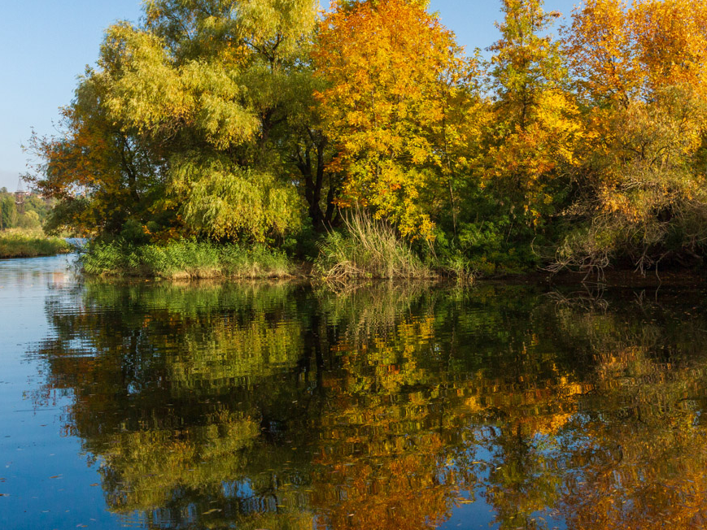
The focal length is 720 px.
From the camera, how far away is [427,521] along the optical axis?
22.1 feet

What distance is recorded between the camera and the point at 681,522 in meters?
6.62

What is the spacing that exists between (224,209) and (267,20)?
33.8ft

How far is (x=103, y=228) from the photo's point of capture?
44433mm

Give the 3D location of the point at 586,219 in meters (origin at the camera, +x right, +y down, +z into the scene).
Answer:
(10.94, -2.12, 33.49)

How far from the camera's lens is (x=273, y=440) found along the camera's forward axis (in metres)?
9.20

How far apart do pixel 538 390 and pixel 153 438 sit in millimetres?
6102

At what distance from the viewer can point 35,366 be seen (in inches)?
560

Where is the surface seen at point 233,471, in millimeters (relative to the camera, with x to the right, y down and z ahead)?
(-1326, 2292, 8055)

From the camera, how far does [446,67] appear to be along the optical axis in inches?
1427

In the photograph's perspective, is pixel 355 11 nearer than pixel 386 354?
No

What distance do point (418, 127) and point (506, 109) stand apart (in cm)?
437

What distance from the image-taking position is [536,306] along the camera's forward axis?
24.7 metres

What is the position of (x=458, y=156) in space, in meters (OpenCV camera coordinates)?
(5.35, -5.53, 36.53)

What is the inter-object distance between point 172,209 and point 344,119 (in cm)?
1266

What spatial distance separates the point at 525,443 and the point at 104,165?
3819cm

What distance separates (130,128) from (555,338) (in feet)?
100

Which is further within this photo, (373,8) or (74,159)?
(74,159)

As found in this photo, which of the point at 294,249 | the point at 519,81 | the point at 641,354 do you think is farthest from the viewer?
the point at 294,249

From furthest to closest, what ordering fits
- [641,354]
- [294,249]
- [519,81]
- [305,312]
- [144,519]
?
[294,249]
[519,81]
[305,312]
[641,354]
[144,519]

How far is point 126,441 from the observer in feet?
30.1

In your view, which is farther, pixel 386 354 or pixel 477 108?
pixel 477 108

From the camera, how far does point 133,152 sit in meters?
42.8
